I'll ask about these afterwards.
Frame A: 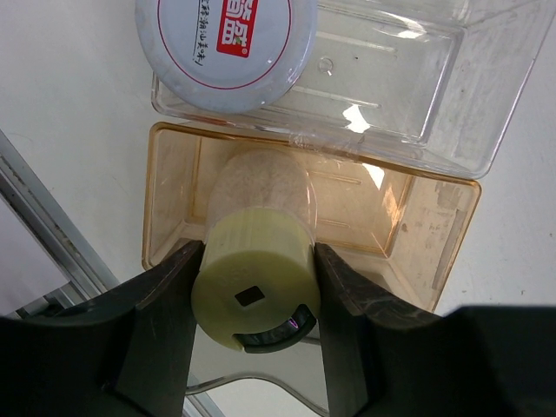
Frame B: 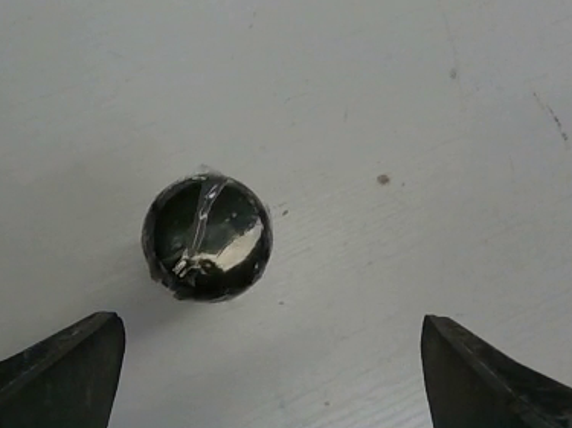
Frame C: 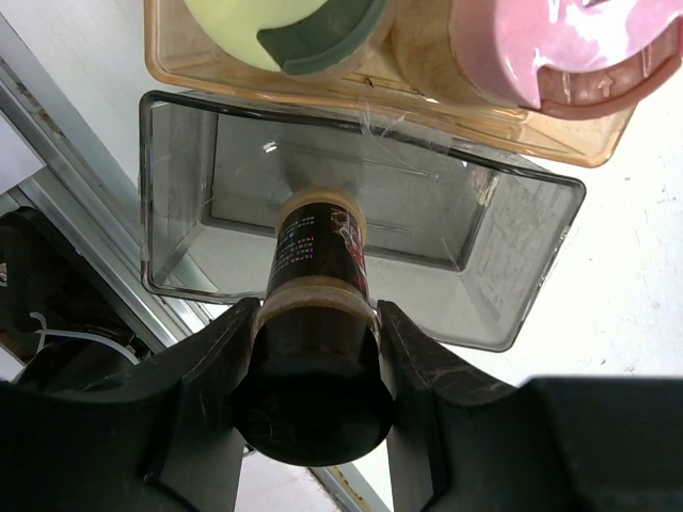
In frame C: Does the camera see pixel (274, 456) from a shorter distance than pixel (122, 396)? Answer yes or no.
no
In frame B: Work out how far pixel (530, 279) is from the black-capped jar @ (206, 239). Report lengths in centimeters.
21.0
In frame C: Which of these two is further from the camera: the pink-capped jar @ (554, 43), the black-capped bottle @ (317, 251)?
black-capped bottle
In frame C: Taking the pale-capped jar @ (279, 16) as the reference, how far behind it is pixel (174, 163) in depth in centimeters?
8.6
